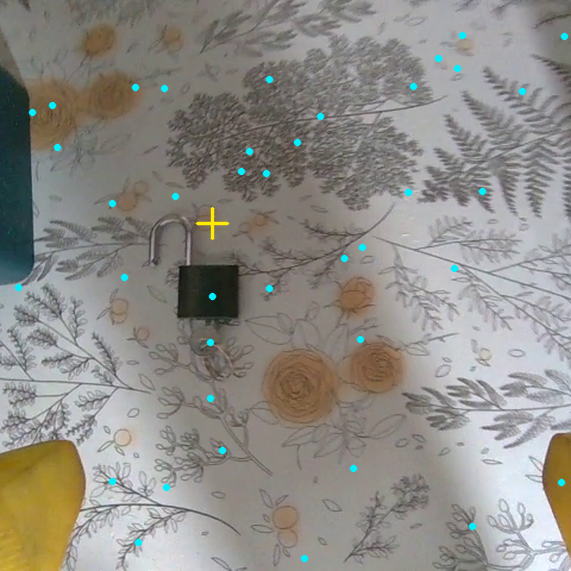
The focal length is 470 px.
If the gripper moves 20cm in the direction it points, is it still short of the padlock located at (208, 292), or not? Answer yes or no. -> no
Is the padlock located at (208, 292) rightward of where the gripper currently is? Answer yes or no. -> no
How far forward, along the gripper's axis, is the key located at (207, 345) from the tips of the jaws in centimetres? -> roughly 14.2cm
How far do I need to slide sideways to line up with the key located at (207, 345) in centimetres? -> left: 5.4cm
